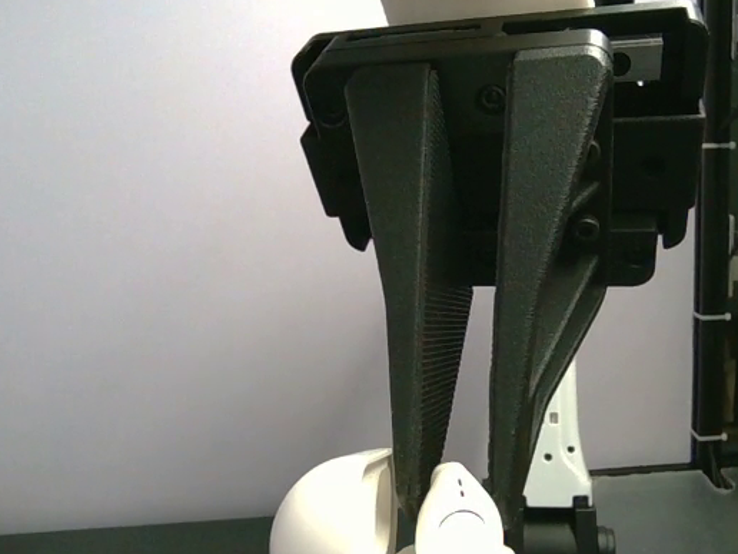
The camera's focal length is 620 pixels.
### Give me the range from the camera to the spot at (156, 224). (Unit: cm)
80.8 cm

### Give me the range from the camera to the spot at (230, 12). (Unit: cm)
75.4 cm

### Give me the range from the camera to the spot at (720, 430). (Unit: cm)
72.7 cm

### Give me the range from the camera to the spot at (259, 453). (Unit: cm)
83.8 cm

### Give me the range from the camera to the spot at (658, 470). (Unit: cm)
76.6 cm

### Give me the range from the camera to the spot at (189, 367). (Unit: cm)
83.2 cm

